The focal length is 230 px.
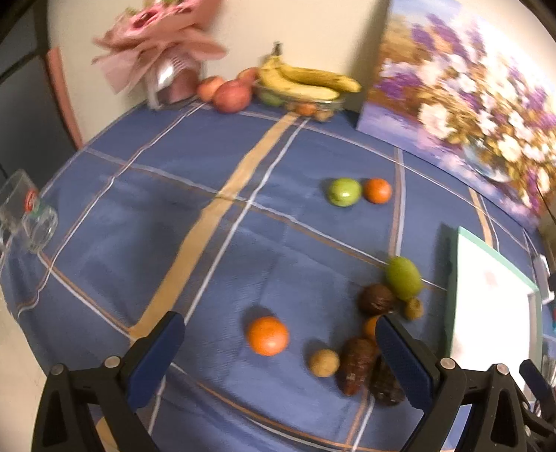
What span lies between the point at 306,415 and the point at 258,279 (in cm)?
14.3

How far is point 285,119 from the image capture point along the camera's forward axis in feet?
1.39

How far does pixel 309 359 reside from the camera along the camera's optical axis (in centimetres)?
18.5

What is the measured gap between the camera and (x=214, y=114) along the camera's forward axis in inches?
16.64

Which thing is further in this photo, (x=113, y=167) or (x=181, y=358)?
(x=113, y=167)

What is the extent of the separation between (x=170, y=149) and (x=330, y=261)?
311 millimetres

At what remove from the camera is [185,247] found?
0.24 m

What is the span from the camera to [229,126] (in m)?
0.39

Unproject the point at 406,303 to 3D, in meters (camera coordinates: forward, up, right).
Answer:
(0.215, -0.083, 0.142)

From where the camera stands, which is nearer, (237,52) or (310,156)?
(310,156)

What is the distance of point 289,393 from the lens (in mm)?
164

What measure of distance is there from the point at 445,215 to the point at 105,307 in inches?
19.69

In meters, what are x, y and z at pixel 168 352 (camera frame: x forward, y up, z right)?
(0.078, -0.053, -0.047)

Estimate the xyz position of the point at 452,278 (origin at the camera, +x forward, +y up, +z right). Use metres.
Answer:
(0.231, -0.063, 0.229)

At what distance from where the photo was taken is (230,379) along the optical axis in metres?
0.17

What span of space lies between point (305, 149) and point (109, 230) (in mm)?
319

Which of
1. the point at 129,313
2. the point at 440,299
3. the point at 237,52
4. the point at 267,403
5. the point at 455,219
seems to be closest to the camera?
the point at 267,403

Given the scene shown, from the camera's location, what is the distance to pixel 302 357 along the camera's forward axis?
18.6 cm

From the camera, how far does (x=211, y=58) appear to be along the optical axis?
1.016 ft

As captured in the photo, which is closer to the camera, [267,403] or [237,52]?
[267,403]

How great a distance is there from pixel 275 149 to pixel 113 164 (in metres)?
0.29

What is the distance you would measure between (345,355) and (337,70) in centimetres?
53.7

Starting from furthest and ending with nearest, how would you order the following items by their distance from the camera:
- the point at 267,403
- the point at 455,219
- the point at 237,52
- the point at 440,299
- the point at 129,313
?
the point at 237,52, the point at 455,219, the point at 440,299, the point at 129,313, the point at 267,403
